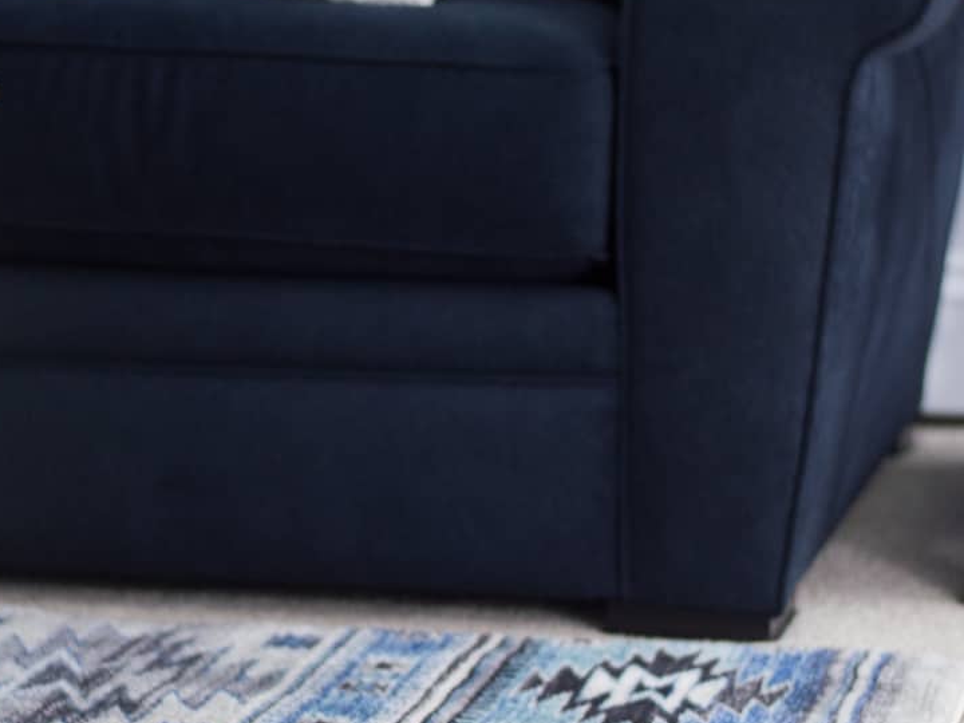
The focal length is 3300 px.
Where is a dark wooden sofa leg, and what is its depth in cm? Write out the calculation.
Location: (694, 623)
Endpoints: (601, 620), (786, 625)
Apparent size = sqrt((786 - 601)^2 + (625 - 620)^2) = 185 px
True size: about 16.8 cm
Depth = focal length * true size / apparent size = 3300 * 16.8 / 185 = 299.7 cm
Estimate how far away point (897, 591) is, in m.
3.168
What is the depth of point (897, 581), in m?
3.199
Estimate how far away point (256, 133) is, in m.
2.939
